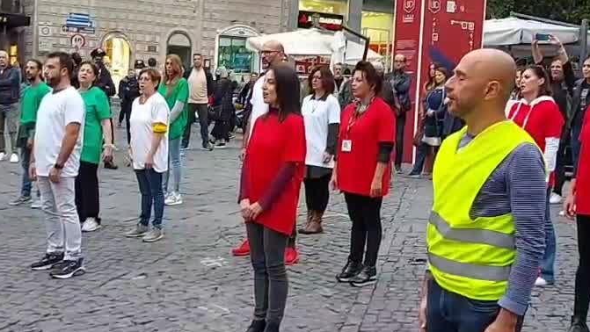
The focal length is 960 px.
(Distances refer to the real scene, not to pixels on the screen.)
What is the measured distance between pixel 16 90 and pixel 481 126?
13557mm

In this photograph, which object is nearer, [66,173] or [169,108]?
[66,173]

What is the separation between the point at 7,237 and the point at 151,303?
3.27 metres

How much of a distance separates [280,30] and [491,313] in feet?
120

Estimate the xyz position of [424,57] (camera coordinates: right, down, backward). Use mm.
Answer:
(2133, -1793, -15813)

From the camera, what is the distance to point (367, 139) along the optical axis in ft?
25.2

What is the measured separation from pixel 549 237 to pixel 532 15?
22832 mm

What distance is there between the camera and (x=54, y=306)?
7.04 m

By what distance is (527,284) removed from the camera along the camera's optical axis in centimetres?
330

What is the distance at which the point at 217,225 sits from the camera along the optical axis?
1065 cm

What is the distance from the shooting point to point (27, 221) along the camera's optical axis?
422 inches

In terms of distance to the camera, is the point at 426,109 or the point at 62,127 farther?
the point at 426,109

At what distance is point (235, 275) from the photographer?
26.6ft

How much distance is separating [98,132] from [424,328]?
654 centimetres

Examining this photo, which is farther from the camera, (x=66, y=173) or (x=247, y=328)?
(x=66, y=173)

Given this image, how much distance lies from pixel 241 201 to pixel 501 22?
44.4ft

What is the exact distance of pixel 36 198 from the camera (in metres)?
11.8

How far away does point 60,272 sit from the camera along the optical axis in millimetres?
7948

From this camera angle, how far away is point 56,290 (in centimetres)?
752

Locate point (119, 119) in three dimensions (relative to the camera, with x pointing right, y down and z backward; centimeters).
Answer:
(-441, -116, -2390)

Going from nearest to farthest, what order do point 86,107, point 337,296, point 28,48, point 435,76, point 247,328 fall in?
point 247,328
point 337,296
point 86,107
point 435,76
point 28,48

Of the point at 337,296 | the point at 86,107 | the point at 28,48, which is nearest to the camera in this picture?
the point at 337,296

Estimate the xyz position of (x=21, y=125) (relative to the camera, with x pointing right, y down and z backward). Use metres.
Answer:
(-3.38, -0.51, -11.77)
